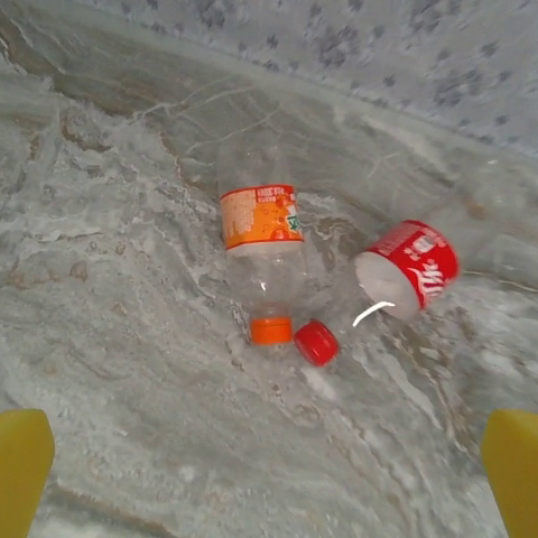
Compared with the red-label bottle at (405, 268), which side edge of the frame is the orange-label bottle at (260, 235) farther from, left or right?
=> right
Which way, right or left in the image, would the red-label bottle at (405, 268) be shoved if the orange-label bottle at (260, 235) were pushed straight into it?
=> right
